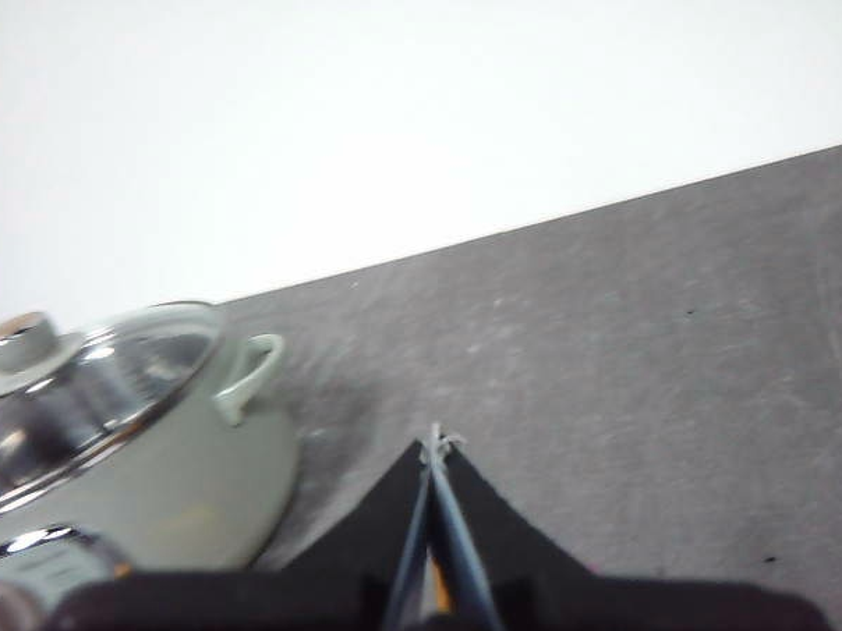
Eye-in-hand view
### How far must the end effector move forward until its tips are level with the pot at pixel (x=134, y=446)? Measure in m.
0.190 meters

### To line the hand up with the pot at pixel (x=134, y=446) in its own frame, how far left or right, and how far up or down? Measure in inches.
6.4 inches to the left, 4.2 inches down

